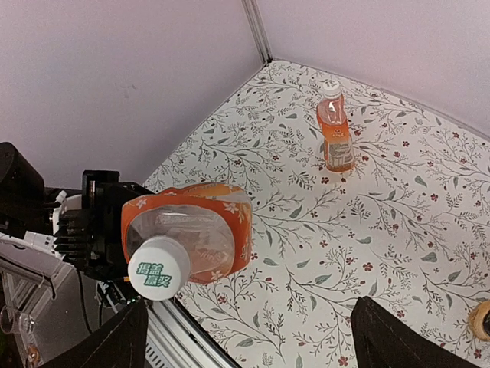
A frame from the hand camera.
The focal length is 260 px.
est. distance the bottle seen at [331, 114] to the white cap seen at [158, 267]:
37.9 cm
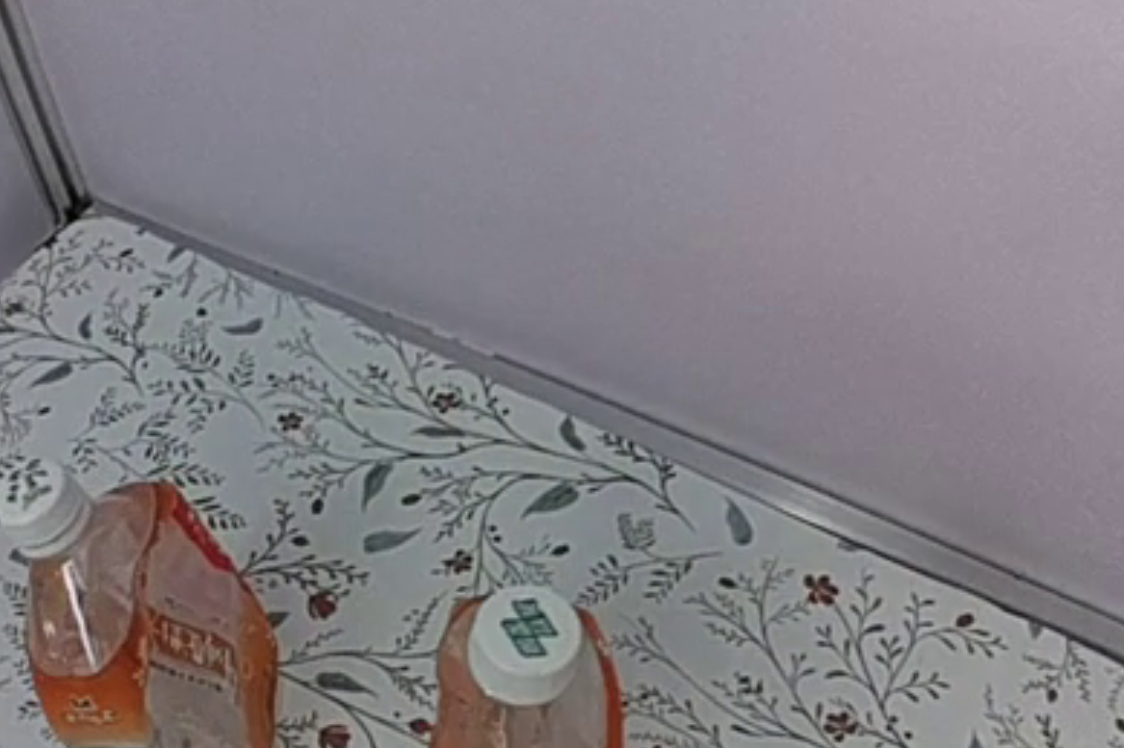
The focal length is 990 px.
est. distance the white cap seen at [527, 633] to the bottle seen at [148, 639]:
15.9 cm
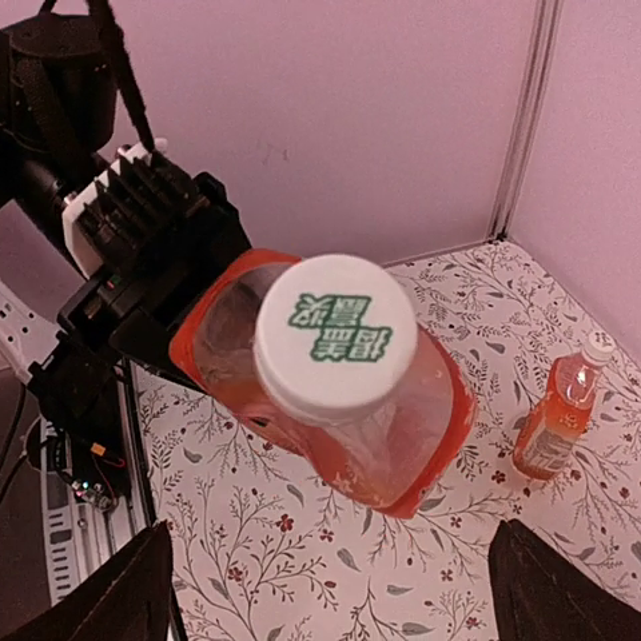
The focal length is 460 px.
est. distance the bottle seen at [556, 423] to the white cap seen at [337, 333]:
39.8 cm
